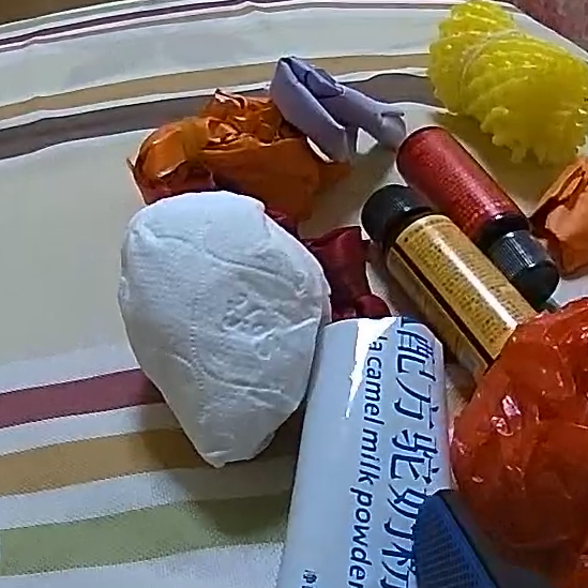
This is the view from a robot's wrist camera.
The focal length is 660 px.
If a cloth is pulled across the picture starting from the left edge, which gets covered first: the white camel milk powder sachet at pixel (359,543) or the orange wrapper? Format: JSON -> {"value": "the orange wrapper"}
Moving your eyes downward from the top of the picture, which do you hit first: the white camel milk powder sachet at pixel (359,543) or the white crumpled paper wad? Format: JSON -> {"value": "the white crumpled paper wad"}
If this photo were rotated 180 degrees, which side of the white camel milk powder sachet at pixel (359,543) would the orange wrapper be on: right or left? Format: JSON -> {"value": "right"}
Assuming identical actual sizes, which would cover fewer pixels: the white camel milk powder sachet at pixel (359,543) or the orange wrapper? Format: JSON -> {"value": "the orange wrapper"}
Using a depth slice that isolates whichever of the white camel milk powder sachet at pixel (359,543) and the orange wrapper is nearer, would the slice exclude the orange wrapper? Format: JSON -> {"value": "yes"}
